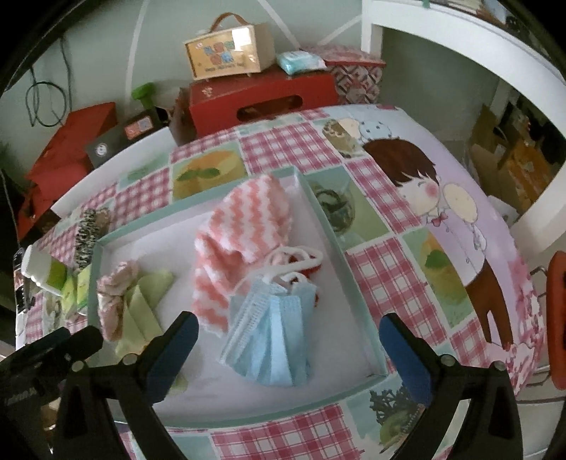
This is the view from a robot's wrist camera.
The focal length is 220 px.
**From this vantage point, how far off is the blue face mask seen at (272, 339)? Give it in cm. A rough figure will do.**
Approx. 14 cm.

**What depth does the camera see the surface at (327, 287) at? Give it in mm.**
Approx. 196 mm.

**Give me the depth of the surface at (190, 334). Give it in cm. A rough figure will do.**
Approx. 9 cm.

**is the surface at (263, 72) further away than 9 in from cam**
Yes.

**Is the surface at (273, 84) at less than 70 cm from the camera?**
Yes.

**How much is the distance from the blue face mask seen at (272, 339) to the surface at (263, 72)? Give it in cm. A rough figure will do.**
Approx. 57 cm.

